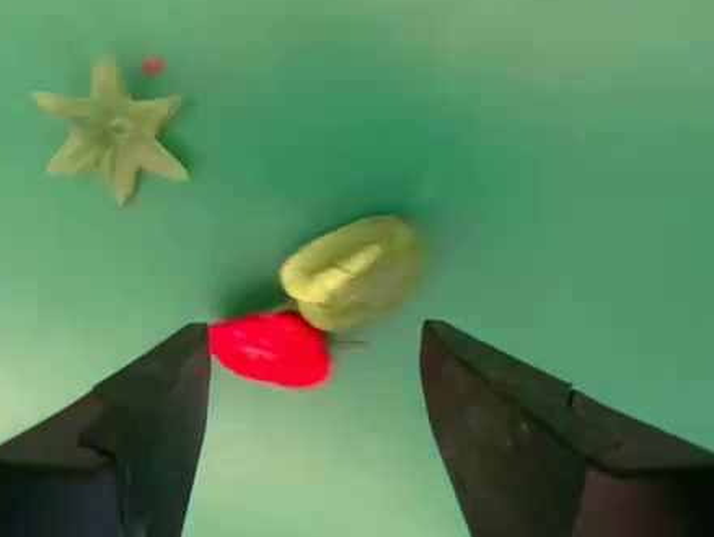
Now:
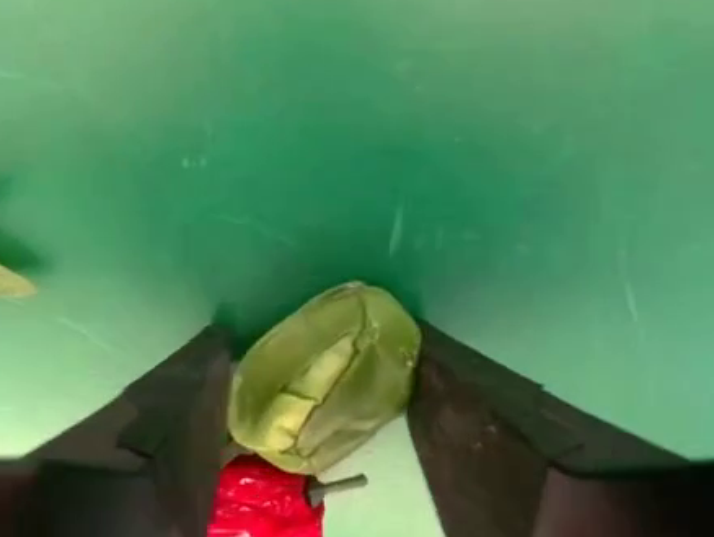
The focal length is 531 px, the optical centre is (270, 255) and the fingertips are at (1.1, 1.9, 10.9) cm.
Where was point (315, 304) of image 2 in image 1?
[361, 224]
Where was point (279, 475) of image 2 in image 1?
[308, 328]
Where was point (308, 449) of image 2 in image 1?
[337, 308]
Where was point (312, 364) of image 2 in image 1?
[352, 255]
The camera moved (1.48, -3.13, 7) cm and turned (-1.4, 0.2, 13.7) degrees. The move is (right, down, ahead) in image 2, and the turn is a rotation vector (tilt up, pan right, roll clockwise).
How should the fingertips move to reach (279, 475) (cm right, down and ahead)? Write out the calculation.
Same point in image 1: (308, 328)
Lens distortion: small
With the camera's turn undone = (308, 328) rotated by (1.4, -0.2, -13.7) degrees = (321, 304)
Parallax in y = 304 - 475 = -171 px
Pixels from centre = 304 - 255 = 49 px
Depth = (focal length × move down - pixels from centre × move ahead) / parallax = (531 × (-3.13) - 49 × 7) / (-171) = (-1662.03 - 343) / (-171) = -2005.03 / (-171) = 11.7 cm
Right of the camera = (x - centre x) × depth / focal length = (279 - 270) × 11.7 / 531 = 0.2 cm
Down from the camera = (y - centre y) × depth / focal length = (475 - 255) × 11.7 / 531 = 4.8 cm
Offset = (right, down, depth) - fingertips = (0.2, 4.8, 11.7) - (1.1, 1.9, 10.9) = (-0.9, 2.9, 0.8) cm
Between the fingers? no
